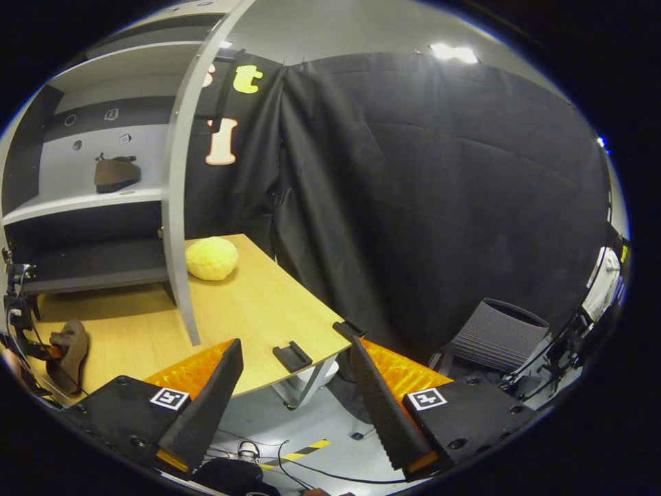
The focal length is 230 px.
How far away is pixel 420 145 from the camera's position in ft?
2.311

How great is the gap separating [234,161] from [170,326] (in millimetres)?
1102

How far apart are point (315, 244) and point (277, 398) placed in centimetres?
93.7

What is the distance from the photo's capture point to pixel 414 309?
0.819 meters

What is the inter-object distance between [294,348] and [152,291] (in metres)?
0.435

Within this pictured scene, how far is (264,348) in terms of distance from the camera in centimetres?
42.4

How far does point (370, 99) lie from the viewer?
0.795m

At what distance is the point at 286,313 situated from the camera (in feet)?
1.813

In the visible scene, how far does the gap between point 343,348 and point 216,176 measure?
1130mm

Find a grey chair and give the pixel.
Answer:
(496, 335)

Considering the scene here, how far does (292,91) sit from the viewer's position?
1.065 metres

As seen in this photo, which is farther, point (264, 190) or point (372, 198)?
point (264, 190)

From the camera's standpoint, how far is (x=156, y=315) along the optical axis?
1.273 ft

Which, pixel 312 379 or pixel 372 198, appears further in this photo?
pixel 372 198

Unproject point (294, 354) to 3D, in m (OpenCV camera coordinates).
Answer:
(-0.071, 0.262, 0.421)

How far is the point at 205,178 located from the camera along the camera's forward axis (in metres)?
0.981

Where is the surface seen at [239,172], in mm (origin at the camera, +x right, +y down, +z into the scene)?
(-532, -522, 1168)

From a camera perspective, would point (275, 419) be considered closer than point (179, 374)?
No

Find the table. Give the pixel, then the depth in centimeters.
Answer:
[263, 304], 56.6 centimeters
